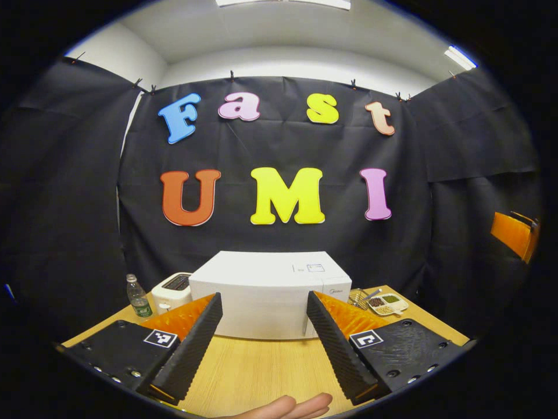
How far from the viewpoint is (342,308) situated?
111 mm

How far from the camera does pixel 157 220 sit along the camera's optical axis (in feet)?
2.425

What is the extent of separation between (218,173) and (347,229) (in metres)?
0.652

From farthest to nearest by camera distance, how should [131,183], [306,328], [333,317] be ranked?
[131,183]
[306,328]
[333,317]

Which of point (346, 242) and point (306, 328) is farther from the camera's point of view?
point (346, 242)

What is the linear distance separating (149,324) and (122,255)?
37.20 inches

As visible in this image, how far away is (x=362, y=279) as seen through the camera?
2.615 feet

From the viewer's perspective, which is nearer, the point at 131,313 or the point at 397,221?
the point at 131,313

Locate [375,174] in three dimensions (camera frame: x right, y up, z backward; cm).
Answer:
(47.7, 19.4, -81.8)

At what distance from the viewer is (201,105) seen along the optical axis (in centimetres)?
79.9

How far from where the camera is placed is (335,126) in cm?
85.6

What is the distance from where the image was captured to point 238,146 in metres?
0.822

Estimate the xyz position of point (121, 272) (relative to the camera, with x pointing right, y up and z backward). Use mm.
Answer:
(-794, -360, -632)

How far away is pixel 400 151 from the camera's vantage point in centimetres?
83.4

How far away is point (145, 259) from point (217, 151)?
721 mm

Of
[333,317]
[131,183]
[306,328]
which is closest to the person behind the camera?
[333,317]

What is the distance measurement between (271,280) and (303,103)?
96.3cm

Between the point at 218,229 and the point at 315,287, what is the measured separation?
547 millimetres

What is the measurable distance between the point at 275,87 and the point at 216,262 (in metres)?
1.034

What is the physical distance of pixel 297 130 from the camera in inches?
33.22

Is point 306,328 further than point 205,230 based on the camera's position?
No

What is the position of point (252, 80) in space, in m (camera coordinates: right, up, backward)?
(-0.140, 0.849, -0.823)

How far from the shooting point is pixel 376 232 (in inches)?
31.95
